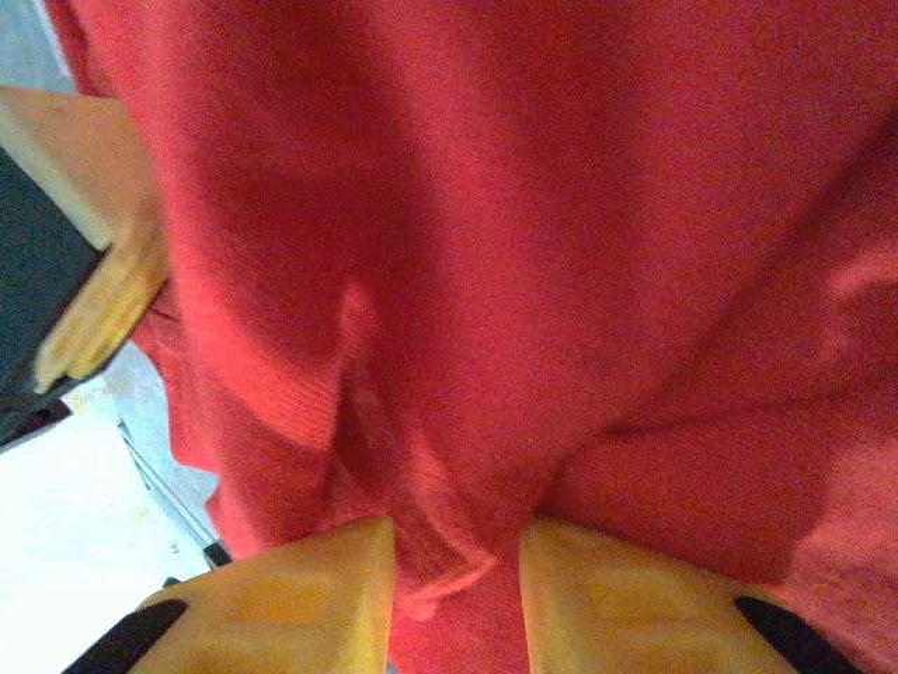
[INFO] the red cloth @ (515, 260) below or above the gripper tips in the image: above
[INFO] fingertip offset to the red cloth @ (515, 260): right 1 cm, then up 5 cm, then back 0 cm
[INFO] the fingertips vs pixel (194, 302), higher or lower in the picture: lower
